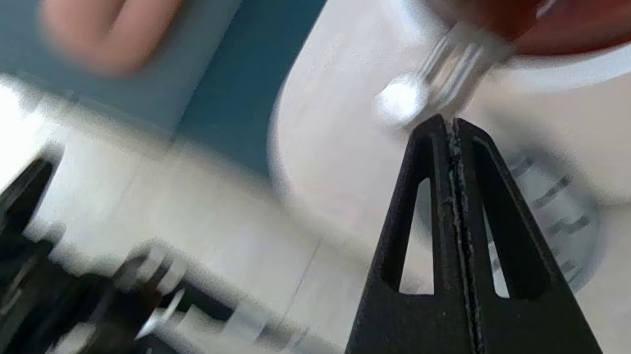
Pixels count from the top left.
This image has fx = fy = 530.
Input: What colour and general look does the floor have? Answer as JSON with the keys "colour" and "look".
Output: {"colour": "pale beige", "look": "tiled"}
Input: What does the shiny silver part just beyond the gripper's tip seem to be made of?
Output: Shiny metal
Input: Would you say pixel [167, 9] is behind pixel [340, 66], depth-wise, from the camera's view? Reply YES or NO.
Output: YES
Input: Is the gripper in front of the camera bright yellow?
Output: No, the gripper is black.
